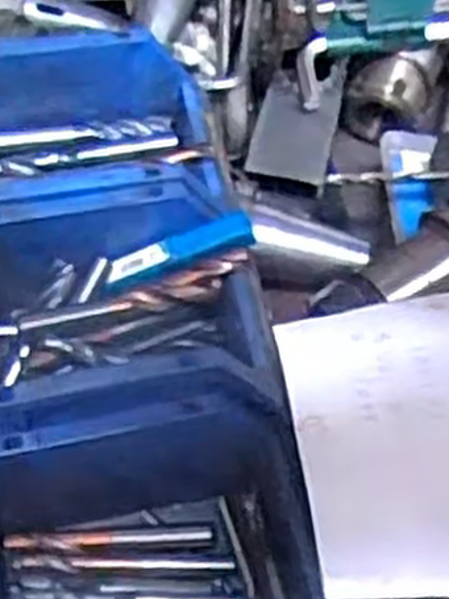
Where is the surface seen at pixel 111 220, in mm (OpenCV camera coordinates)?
(-52, -36, 464)

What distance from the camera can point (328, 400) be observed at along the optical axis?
440 millimetres

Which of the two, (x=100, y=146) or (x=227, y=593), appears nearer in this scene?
(x=227, y=593)

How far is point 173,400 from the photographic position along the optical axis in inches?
16.55

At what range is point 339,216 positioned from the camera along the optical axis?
607 mm

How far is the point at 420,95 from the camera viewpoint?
2.061 ft

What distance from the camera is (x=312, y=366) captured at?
0.456 metres

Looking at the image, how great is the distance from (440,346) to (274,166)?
164 millimetres

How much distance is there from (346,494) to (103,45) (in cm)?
25.3

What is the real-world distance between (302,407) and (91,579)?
11.7cm

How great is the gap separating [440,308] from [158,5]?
0.262m

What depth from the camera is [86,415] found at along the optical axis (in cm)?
41.8

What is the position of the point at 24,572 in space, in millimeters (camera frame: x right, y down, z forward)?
(-87, 119, 438)

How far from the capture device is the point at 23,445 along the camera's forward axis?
411 mm

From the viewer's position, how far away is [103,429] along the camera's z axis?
1.363 feet

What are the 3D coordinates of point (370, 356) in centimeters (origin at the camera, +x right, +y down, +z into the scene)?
(6.4, 2.5, 45.6)

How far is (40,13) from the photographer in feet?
2.048

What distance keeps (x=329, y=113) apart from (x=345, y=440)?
0.808 feet

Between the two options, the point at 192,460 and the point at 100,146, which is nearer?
the point at 192,460

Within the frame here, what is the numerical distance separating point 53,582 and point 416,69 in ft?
1.219
